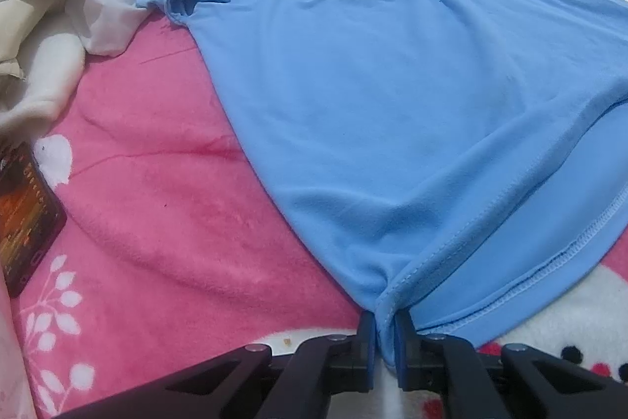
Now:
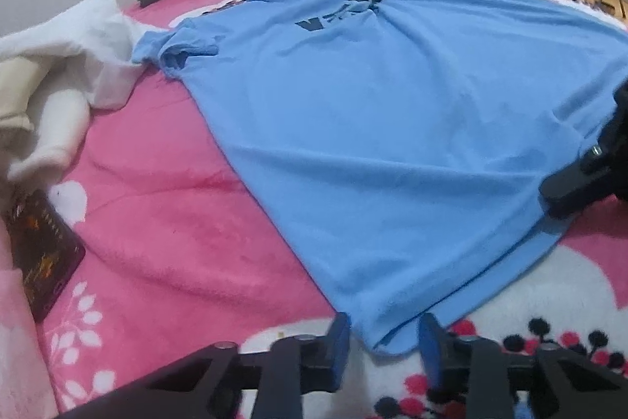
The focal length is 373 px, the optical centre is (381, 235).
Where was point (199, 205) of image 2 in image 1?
[197, 175]
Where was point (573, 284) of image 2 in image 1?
[610, 310]
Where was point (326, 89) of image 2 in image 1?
[352, 51]
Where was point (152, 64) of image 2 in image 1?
[158, 8]
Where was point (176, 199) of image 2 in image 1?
[170, 166]
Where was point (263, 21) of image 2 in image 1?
out of view
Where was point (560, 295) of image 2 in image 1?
[596, 321]
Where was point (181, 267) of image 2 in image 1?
[172, 251]
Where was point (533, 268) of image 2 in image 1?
[571, 288]
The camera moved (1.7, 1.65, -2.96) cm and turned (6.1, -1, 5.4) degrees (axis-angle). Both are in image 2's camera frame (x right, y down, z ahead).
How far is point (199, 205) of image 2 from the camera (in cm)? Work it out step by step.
Match in image 1: (197, 175)
Lens distortion: too large to triangulate
Estimated depth ≈ 22.7 cm
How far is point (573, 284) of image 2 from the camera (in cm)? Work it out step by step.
Match in image 1: (610, 310)
Lens distortion: too large to triangulate
Estimated depth ≈ 18.2 cm
